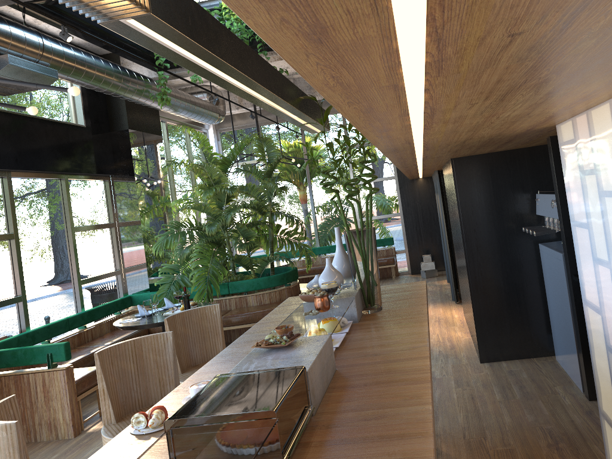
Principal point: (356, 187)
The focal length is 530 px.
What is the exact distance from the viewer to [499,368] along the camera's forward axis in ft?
16.3

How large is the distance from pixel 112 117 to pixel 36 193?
1.89 metres

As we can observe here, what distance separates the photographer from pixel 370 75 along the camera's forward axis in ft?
3.92

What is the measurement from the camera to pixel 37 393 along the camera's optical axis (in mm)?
4783

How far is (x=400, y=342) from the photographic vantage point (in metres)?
2.54

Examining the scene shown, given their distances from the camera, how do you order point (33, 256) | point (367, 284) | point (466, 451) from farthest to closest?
point (33, 256)
point (466, 451)
point (367, 284)

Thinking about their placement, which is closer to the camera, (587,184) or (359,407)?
(359,407)

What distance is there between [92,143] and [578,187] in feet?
22.0

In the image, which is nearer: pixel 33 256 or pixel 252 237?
pixel 33 256

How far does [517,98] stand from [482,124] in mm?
667

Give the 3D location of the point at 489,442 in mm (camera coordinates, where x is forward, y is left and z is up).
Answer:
(3590, -904, -1729)

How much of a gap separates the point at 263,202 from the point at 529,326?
4.58 m

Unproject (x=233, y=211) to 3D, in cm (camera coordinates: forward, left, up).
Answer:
(766, 178, -35)

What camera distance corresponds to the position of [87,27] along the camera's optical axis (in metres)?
5.82

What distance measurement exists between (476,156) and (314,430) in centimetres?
391

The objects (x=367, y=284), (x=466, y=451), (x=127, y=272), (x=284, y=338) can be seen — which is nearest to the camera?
(x=284, y=338)

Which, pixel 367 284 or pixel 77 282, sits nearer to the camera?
pixel 367 284

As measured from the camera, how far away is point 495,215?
204 inches

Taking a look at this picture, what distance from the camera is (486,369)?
5006 millimetres

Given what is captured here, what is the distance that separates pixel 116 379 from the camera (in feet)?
9.97

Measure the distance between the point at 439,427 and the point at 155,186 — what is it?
6.16 metres

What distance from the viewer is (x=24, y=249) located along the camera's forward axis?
6.10 meters

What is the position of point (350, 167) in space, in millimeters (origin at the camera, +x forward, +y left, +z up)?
(11702, 135, 441)
